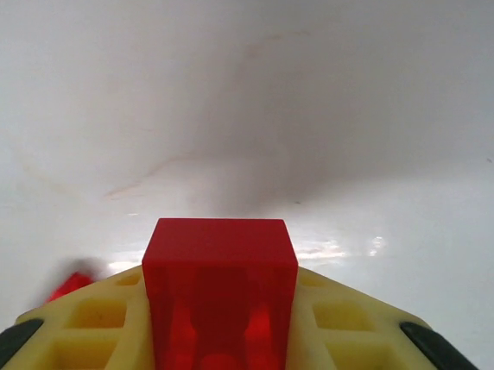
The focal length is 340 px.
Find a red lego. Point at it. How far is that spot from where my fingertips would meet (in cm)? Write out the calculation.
Where the fingertips would meet: pixel (220, 284), depth ≈ 9.4 cm
Red lego: pixel (220, 275), depth ≈ 6.9 cm
Forward = object depth - fingertip depth = 6.9 - 9.4 = -2.5 cm
Right of the fingertips ≈ 0.0 cm
Down from the fingertips ≈ -1.1 cm
Straight-line distance = sqrt(forward^2 + right^2 + down^2) = sqrt((-2.5)^2 + 0.0^2 + (-1.1)^2) = 2.7 cm
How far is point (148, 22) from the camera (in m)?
0.125
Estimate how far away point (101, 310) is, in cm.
7.0
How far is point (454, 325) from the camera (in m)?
0.133
